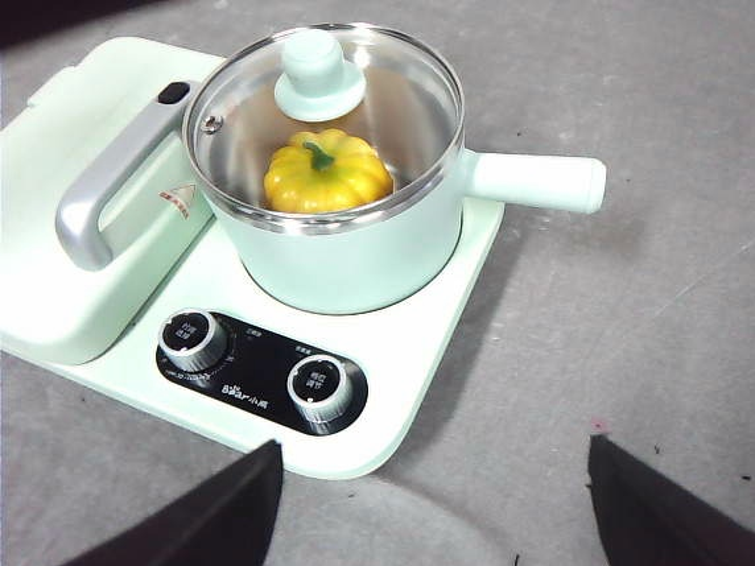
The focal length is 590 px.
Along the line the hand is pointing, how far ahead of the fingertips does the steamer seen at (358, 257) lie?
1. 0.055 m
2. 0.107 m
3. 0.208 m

3

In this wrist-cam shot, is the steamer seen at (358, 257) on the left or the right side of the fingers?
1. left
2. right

1

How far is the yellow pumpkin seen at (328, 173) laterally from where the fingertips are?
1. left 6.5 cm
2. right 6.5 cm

1

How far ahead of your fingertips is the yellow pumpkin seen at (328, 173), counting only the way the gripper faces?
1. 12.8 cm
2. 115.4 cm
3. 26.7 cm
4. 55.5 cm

3

